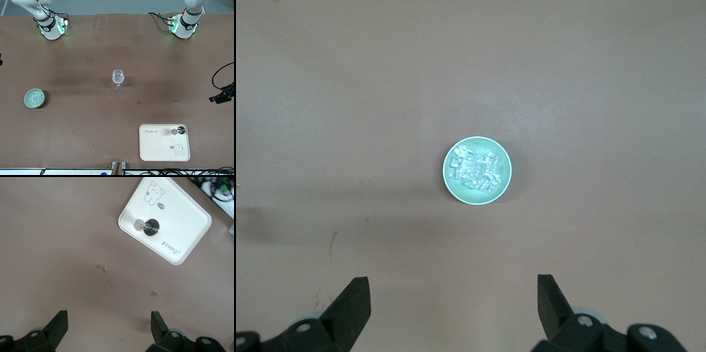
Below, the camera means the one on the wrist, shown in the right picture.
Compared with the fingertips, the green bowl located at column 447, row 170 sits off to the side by 35 millimetres left.
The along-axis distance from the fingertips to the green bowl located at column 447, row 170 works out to 420 millimetres.
